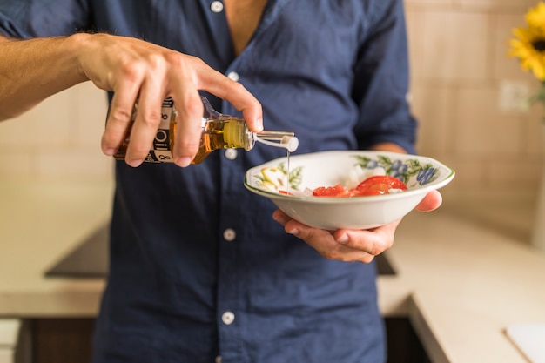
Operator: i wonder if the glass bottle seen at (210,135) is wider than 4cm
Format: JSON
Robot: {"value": true}
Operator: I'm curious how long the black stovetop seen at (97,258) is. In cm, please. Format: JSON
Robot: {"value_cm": 51.6}
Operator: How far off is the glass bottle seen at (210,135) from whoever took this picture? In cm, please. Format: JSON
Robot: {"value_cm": 94.4}
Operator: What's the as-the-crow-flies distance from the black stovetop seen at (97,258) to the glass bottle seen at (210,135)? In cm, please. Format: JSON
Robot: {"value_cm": 53.2}
